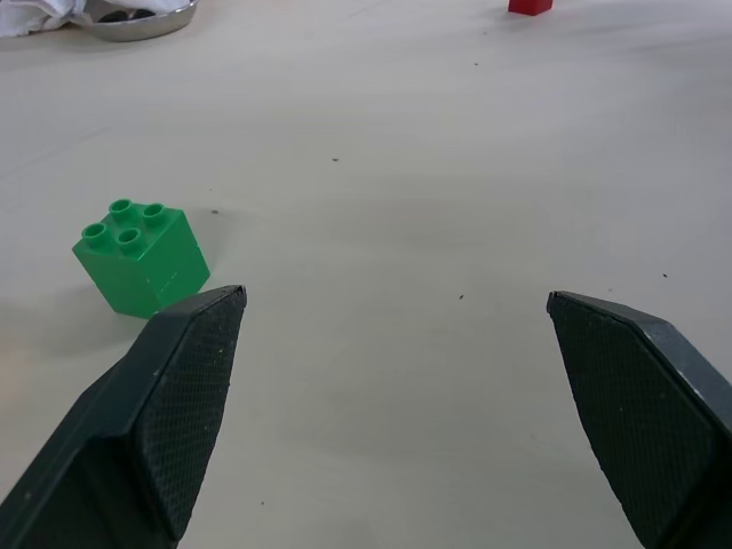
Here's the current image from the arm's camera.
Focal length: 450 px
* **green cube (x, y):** 142,256
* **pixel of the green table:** not in this picture
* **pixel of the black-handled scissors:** no black-handled scissors visible
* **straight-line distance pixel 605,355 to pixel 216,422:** 7.1 cm
